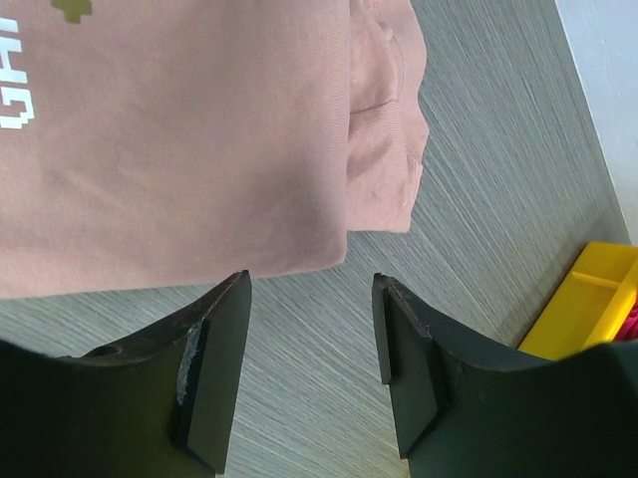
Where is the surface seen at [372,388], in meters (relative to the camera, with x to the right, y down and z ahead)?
(0.036, 0.105, 0.271)

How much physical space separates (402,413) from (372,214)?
0.121 meters

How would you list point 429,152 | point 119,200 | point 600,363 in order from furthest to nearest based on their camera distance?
point 429,152, point 119,200, point 600,363

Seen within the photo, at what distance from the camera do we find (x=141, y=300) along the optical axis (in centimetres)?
18.3

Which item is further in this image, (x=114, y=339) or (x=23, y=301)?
(x=114, y=339)

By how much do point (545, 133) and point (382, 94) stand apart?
0.668 feet

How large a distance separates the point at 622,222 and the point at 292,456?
404 mm

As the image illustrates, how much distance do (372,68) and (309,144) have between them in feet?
0.161

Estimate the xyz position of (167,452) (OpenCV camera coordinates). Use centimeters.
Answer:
(-2.9, 4.1, 7.4)

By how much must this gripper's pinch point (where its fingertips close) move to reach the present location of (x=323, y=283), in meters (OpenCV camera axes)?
(0.005, 0.009, 0.084)

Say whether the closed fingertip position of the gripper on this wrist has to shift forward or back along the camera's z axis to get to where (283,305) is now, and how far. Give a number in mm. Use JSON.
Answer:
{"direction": "forward", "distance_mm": 73}

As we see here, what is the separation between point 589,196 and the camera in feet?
1.200

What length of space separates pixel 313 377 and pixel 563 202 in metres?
0.272

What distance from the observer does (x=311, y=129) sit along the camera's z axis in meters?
0.163

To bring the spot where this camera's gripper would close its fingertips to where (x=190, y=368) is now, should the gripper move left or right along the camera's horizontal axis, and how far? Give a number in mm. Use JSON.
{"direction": "left", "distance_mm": 25}

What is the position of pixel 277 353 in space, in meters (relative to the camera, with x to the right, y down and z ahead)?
(-0.025, 0.067, 0.227)

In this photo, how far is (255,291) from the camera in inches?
8.35

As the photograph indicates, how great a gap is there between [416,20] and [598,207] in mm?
289

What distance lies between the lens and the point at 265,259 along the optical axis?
185mm

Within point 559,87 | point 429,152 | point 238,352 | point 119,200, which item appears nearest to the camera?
point 238,352

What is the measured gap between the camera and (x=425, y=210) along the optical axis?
0.263m

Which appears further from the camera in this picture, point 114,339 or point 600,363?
point 114,339

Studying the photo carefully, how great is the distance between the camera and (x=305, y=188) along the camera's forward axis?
6.83 inches

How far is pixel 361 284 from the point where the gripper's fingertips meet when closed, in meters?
0.103

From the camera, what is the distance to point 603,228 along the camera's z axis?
390 millimetres

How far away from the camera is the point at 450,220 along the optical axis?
278 mm

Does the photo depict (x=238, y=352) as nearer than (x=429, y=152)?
Yes
